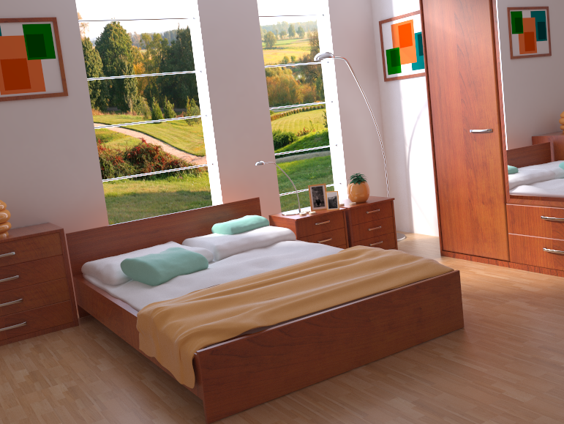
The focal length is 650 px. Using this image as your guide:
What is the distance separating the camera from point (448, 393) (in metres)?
2.59

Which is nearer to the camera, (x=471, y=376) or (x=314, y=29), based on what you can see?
(x=471, y=376)

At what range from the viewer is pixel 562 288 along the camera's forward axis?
372 centimetres

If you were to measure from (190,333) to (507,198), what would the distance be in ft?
7.97

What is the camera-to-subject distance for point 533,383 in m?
2.59

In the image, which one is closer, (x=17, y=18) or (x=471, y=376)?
(x=471, y=376)

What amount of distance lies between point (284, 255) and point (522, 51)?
1.89 meters

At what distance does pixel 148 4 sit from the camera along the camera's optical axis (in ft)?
21.9

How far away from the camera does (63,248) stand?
3993 millimetres

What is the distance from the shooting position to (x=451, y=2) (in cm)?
425

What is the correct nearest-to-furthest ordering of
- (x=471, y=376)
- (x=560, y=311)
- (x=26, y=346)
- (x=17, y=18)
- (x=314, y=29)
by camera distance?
(x=471, y=376) < (x=560, y=311) < (x=26, y=346) < (x=17, y=18) < (x=314, y=29)

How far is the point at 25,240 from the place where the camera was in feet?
12.7

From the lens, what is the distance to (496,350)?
2.95 meters

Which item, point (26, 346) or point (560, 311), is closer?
point (560, 311)

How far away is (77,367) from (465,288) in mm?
2246

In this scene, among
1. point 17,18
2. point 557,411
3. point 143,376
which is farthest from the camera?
point 17,18

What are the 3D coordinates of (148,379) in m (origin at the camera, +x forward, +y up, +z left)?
(3.08, -0.79, 0.63)

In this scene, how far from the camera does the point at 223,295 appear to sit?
3.15 meters

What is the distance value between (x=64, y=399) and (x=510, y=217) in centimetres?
286

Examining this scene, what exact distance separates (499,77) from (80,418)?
3.07 metres

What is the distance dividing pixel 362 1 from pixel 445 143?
1.74 meters

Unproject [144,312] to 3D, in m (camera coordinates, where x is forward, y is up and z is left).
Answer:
(3.05, -0.47, 0.64)

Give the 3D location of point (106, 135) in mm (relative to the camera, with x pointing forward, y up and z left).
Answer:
(6581, 782, 1785)
